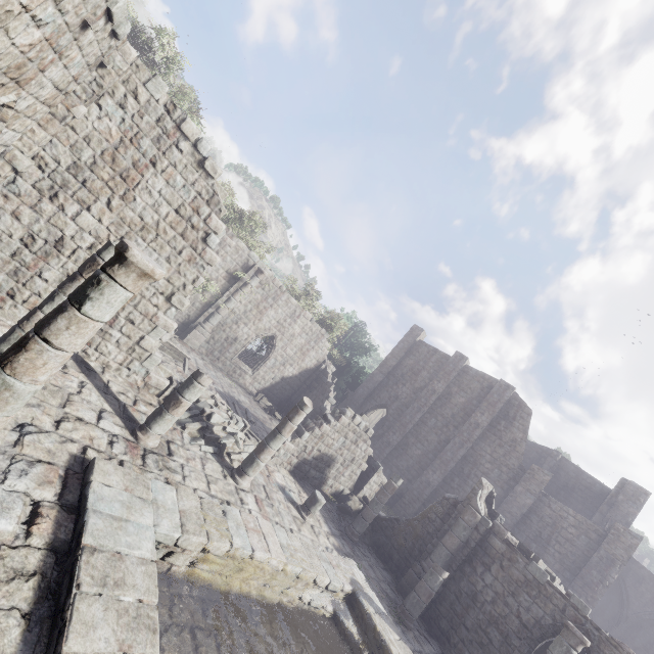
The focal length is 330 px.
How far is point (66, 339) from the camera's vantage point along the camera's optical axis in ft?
12.6

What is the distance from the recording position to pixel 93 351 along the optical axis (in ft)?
31.9

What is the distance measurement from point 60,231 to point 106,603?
839 centimetres

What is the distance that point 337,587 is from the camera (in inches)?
370

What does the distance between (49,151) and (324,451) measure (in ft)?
47.7

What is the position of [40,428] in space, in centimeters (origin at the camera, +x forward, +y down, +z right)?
(617, 192, -541)

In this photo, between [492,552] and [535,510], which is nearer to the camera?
[492,552]

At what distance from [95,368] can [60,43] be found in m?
7.56

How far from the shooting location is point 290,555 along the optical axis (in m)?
8.55

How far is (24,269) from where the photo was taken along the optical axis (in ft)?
27.3

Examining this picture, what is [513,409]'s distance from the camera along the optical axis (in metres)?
25.7

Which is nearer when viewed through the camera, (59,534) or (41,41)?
(59,534)

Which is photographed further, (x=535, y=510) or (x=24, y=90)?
(x=535, y=510)

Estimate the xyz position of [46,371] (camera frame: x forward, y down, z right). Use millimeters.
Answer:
(3885, 528, -3332)

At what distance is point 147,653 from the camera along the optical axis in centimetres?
413

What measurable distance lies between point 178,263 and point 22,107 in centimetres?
452

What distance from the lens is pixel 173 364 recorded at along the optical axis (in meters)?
15.1

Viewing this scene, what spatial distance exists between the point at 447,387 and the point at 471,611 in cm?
1773

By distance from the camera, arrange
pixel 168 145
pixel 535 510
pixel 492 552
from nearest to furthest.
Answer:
pixel 168 145 → pixel 492 552 → pixel 535 510

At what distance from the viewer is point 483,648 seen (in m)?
11.7

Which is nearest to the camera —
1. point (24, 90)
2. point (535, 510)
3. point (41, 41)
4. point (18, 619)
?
point (18, 619)

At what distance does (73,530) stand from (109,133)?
891 cm

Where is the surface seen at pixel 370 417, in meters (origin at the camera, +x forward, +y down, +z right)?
(30.61, 8.47, 4.07)
